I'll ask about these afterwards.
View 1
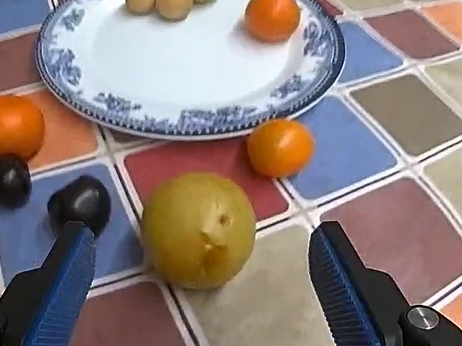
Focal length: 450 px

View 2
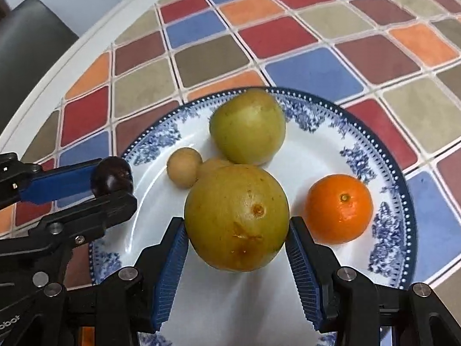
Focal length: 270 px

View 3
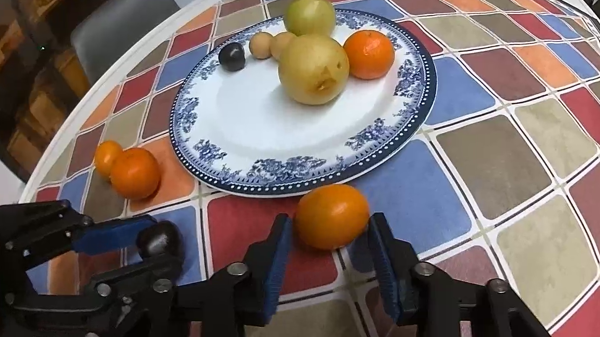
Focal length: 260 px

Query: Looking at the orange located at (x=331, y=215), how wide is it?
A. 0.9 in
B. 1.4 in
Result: B
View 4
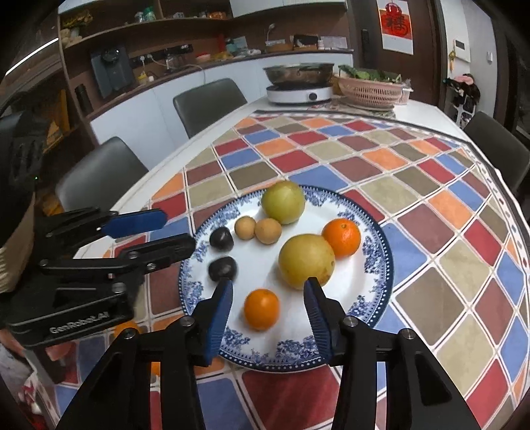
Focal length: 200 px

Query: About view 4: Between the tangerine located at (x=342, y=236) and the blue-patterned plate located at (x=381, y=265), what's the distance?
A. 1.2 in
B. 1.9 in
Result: B
